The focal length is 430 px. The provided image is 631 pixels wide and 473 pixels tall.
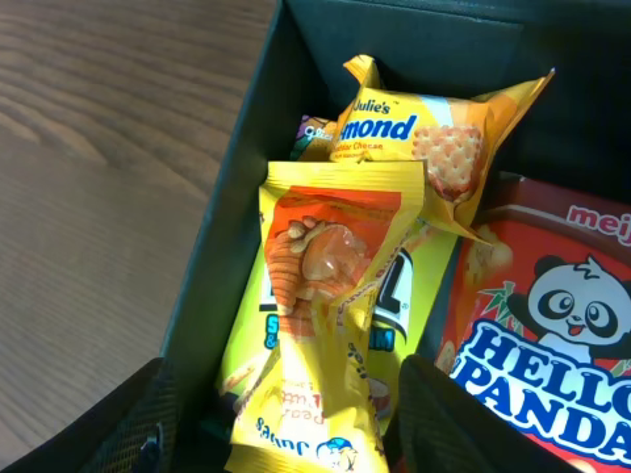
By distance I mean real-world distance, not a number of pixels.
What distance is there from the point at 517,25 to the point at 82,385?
27.0cm

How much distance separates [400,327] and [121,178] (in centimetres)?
18.3

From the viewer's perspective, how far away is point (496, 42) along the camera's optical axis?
135 mm

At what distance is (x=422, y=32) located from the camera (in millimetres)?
141

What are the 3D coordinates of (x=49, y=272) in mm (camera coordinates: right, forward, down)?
(-167, 254, 23)

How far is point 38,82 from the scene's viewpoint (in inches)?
10.68

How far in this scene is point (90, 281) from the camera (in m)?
0.245

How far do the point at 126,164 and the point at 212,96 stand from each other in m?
0.066

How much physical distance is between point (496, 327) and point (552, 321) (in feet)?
0.055

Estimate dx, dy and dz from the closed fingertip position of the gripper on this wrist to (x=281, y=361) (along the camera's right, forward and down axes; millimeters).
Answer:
(-3, 43, 6)

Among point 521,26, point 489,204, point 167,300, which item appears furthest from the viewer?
point 167,300

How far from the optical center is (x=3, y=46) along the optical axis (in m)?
0.283

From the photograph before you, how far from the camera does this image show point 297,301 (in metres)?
0.137

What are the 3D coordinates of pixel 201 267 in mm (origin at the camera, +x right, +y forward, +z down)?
(-40, 145, 11)

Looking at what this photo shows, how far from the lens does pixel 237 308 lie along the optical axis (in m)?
0.185

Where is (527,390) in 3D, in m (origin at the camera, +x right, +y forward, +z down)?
(0.067, 0.140, 0.049)

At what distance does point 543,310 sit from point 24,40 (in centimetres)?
34.7

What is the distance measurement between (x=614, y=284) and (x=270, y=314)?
121mm

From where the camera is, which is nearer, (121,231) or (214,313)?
(214,313)

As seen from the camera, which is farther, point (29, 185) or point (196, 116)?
point (29, 185)

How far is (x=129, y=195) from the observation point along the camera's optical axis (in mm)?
244

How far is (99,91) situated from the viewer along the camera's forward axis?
0.844 feet

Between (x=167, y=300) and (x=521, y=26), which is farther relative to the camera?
(x=167, y=300)

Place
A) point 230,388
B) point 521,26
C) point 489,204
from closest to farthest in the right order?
1. point 521,26
2. point 489,204
3. point 230,388

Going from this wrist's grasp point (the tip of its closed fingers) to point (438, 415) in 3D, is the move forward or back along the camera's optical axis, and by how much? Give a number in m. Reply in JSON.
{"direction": "back", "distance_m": 0.023}

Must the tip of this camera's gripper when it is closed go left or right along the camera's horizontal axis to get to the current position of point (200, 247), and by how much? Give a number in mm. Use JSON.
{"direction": "left", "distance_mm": 31}

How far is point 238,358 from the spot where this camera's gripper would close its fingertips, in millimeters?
93
